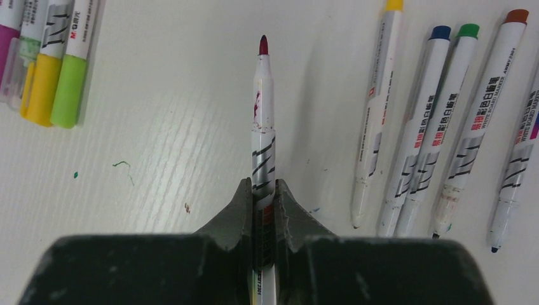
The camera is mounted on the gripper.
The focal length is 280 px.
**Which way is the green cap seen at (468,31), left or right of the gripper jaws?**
right

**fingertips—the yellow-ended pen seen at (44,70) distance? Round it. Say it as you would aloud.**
fourteen centimetres

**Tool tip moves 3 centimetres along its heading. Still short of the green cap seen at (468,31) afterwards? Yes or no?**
yes

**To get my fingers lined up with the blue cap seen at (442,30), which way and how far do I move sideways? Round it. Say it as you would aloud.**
right by ten centimetres

